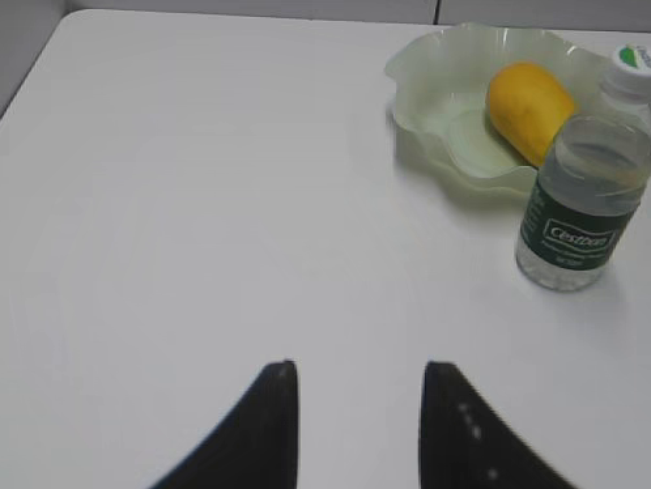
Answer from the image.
Query: 3 cm wide hole, the bottle pass or not
Return a boolean.
Result: false
Query: Of the plate and the bottle, which is a longer way from the camera?
Result: the plate
Query: What's the physical length of the bottle? I need it in cm.
Result: 17.0 cm
